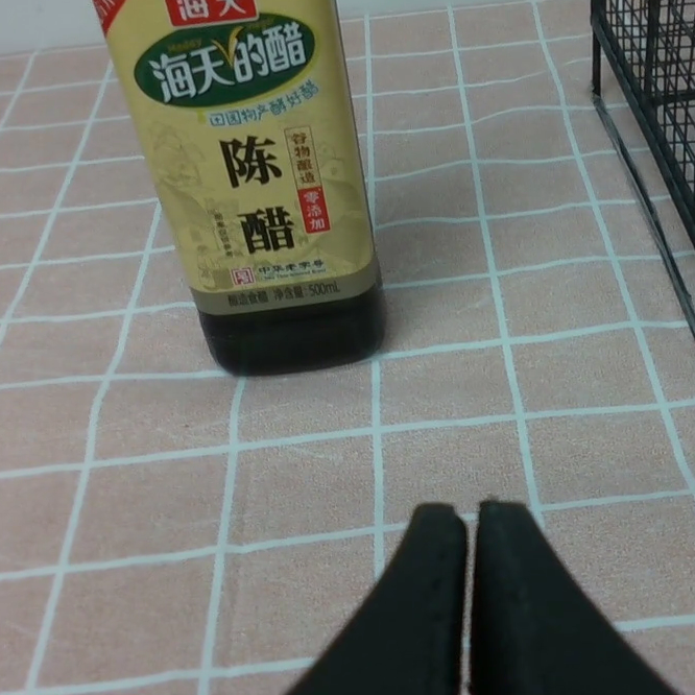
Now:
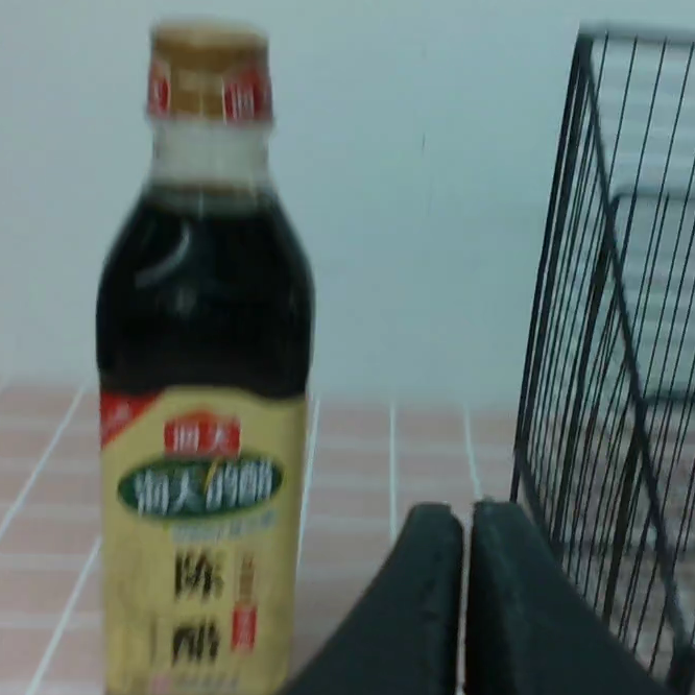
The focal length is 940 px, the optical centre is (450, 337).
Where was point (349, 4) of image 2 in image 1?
out of view
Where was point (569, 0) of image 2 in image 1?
out of view
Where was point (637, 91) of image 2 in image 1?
out of view
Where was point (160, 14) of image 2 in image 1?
out of view
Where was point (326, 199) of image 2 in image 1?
out of view
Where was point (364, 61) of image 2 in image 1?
out of view
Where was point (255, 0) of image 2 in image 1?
out of view
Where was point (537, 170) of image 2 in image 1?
out of view
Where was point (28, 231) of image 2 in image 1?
out of view
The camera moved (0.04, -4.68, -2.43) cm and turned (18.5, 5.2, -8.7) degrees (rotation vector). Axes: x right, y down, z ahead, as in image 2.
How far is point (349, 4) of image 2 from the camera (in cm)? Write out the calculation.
Same point in image 1: out of view, so can't triangulate
Depth by eye: about 47.4 cm
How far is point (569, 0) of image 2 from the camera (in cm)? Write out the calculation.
Same point in image 1: out of view, so can't triangulate
Depth by eye: about 47.8 cm
